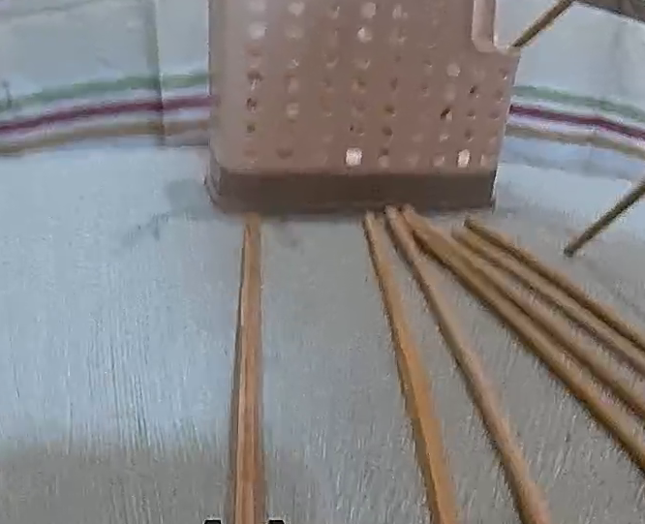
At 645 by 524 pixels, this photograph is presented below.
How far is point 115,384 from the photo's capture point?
0.632 ft

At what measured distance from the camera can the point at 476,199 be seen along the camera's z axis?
1.261 feet

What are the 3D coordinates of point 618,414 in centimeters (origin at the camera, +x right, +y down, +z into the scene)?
(11.6, 5.2, 20.6)

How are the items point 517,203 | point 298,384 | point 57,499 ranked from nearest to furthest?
point 57,499
point 298,384
point 517,203

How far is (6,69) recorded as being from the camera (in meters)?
0.457

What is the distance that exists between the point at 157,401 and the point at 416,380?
3.53 inches

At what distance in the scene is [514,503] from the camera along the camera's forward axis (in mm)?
164

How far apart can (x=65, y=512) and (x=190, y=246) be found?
16.8cm

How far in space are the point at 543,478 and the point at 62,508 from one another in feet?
0.485

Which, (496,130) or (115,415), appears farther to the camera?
(496,130)

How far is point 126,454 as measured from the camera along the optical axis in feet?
0.539

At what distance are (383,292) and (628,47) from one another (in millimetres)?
492

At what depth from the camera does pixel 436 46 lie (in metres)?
0.324

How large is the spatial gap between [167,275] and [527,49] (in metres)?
0.452

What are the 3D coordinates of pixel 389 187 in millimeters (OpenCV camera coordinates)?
(41, -46, 358)

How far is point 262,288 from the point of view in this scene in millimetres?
260

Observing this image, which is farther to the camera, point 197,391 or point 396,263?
point 396,263

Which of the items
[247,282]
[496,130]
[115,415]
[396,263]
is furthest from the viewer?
[496,130]

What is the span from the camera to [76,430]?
0.171 m

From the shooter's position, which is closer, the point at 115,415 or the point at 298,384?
the point at 115,415

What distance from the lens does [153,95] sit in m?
0.500

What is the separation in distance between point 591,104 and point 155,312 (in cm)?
53.8

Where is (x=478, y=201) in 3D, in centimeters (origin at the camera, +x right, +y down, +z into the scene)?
(10.3, -4.2, 38.6)
